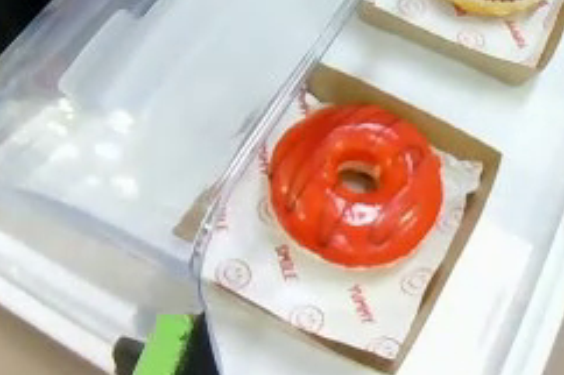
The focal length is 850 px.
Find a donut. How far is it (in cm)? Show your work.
Location: (357, 175)
Edge pixels: (271, 186), (441, 186)
Size in the image = 441 - 271 = 170 px
Actual size: about 8.8 cm
Depth = focal length * actual size / size in the image = 850 * 8.8 / 170 = 44.0 cm
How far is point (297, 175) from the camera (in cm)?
42.6
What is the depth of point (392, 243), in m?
0.42
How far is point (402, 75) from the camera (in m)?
0.52
